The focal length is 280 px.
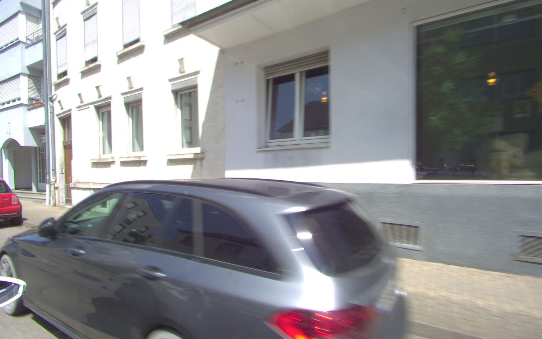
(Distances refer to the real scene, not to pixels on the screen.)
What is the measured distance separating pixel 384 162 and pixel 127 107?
26.2 feet

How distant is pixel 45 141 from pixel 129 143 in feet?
25.5

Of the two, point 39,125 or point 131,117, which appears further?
point 39,125

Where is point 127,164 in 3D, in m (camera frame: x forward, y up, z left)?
(8.72, 0.31, 4.52)

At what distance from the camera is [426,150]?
473cm

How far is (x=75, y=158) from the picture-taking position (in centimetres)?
1073

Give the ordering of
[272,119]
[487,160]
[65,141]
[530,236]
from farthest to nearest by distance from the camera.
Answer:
1. [65,141]
2. [272,119]
3. [487,160]
4. [530,236]

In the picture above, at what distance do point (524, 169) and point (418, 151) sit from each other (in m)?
1.32

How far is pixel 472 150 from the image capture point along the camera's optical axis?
4.15m

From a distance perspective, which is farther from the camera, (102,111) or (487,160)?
(102,111)

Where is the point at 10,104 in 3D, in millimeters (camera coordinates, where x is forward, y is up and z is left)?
(13669, 3303, 12858)

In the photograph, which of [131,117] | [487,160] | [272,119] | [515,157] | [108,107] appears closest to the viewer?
[515,157]

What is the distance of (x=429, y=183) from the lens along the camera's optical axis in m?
4.13

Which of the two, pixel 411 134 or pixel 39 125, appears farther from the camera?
pixel 39 125

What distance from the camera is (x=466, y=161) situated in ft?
13.6

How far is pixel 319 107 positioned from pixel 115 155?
7217 mm

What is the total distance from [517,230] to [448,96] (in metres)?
2.08

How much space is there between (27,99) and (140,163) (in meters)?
9.36

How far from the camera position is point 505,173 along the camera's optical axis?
12.8ft

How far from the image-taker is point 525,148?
4.21 meters

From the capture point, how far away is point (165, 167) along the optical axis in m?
7.71

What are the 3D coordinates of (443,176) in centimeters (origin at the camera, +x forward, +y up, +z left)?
(409, -2, -254)

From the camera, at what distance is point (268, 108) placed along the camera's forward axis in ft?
20.0
